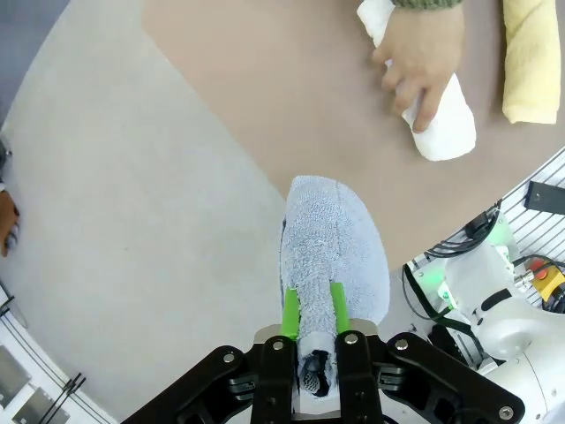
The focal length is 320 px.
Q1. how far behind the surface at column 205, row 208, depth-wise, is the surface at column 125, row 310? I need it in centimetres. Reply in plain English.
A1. The surface at column 125, row 310 is more remote from the camera than the surface at column 205, row 208 by 38.2 cm.

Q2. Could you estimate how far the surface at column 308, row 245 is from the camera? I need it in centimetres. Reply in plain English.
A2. The surface at column 308, row 245 has a depth from the camera of 17.4 cm.

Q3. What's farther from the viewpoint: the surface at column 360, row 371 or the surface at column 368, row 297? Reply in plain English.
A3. Between the surface at column 360, row 371 and the surface at column 368, row 297, the object deeper in the scene is the surface at column 368, row 297.

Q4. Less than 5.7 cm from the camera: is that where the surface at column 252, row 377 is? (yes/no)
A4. No.

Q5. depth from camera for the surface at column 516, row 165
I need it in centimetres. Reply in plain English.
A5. In this image, the depth of the surface at column 516, row 165 is roughly 39.9 cm.

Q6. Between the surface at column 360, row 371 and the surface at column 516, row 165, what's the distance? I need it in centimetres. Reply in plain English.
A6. The Euclidean distance from the surface at column 360, row 371 to the surface at column 516, row 165 measures 48.2 cm.

